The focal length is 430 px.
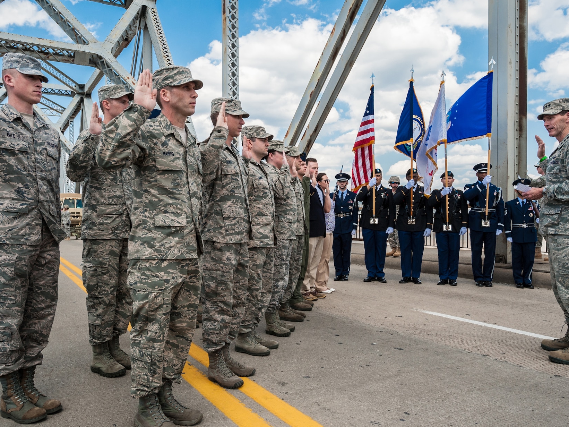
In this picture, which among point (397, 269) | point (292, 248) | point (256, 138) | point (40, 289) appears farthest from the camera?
point (397, 269)

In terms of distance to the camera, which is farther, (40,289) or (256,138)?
(256,138)

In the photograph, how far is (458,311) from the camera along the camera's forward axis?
5.74 m

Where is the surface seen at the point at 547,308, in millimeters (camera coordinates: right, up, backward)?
(3670, -1321, -5904)

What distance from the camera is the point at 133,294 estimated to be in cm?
259

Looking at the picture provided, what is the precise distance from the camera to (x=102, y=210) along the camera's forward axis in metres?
3.62

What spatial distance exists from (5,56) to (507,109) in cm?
858

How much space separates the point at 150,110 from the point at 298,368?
7.66 feet

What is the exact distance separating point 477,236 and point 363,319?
4.28 metres

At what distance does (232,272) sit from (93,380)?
4.50 feet

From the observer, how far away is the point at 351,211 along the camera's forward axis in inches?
334

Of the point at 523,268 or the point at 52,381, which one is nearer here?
the point at 52,381

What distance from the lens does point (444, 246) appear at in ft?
27.3

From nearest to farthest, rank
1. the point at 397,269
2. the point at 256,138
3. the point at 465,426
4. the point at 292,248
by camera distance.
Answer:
the point at 465,426, the point at 256,138, the point at 292,248, the point at 397,269

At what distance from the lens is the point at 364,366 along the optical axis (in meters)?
3.56

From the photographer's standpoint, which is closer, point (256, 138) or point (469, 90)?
point (256, 138)

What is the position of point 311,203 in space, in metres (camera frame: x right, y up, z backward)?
(0.45, 0.16, -6.99)

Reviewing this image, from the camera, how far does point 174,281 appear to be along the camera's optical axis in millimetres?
2588

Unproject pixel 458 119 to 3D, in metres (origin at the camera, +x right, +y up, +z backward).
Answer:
(3.52, 1.90, -8.58)

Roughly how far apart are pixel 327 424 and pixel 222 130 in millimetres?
2063

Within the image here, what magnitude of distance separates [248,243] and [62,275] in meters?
7.01

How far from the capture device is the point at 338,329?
15.8 ft

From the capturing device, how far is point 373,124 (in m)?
9.26
